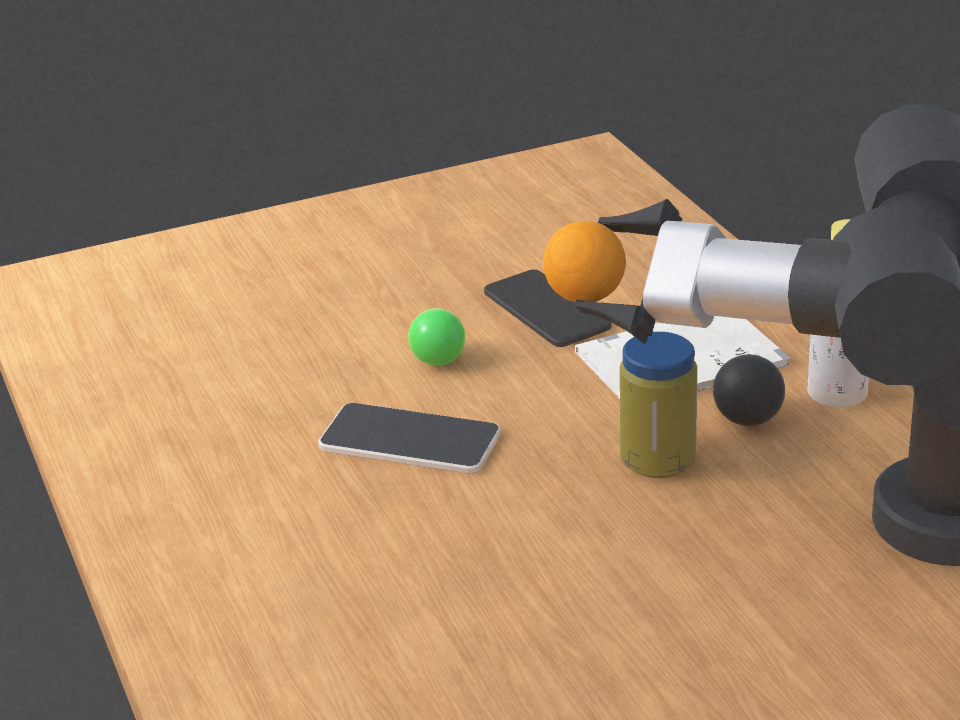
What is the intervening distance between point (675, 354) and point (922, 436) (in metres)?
0.226

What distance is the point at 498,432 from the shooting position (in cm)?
173.9

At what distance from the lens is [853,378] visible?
1.747 meters

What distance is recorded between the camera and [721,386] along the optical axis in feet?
5.627

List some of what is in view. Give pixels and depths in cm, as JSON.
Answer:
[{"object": "jar", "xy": [658, 405], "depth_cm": 163.0}, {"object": "ball", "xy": [749, 390], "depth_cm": 170.0}]

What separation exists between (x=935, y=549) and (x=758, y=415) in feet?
0.763

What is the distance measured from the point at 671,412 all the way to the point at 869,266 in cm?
35.4

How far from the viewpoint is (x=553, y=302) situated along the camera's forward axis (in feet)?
6.367

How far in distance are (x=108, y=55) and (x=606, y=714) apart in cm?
333.2

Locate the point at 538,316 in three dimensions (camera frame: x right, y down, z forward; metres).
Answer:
(0.060, -0.045, 1.917)

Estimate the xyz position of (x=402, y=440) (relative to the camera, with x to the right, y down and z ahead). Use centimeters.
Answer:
(-7.2, 7.5, 173.3)

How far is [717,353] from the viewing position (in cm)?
183.8

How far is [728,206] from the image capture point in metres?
3.623

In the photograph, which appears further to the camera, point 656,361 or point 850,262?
point 656,361

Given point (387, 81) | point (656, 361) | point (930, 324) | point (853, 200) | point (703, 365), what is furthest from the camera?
point (387, 81)

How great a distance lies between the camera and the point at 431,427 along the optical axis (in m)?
1.749

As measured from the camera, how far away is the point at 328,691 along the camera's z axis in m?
1.452

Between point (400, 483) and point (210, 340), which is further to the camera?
point (210, 340)
